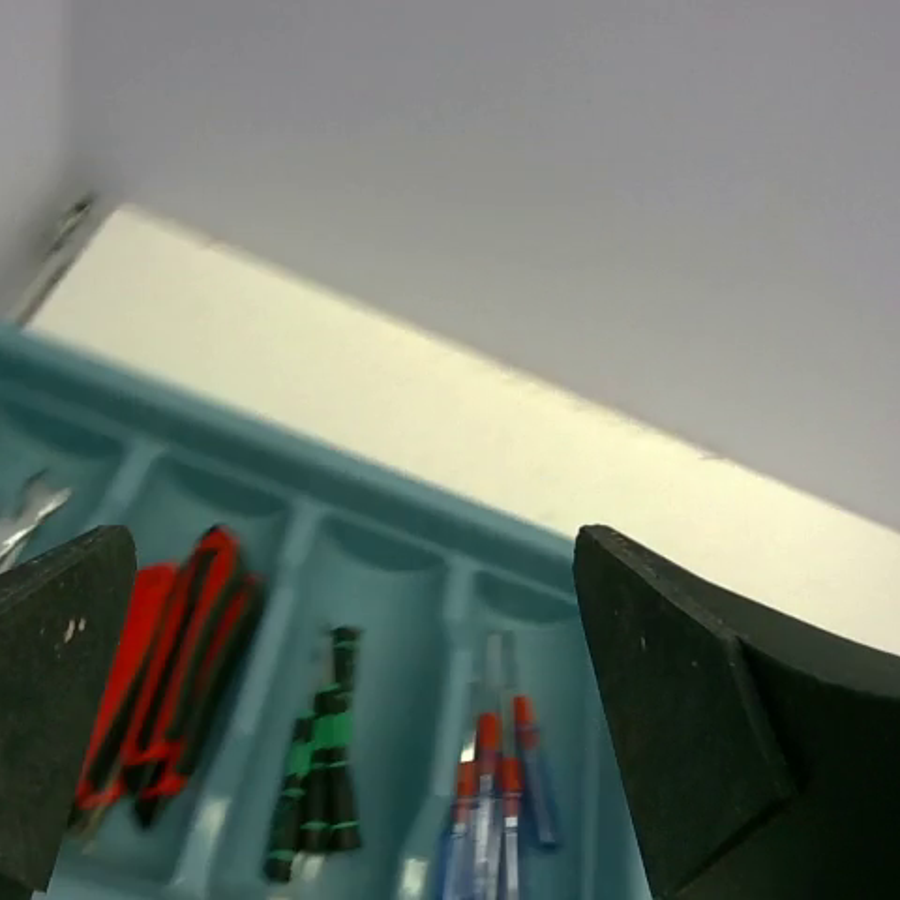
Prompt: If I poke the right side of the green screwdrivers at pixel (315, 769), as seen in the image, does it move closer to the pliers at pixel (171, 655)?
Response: yes

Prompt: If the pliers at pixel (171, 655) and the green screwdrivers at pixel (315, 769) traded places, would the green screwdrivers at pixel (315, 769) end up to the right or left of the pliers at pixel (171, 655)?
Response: left

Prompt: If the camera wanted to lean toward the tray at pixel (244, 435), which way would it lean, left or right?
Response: left

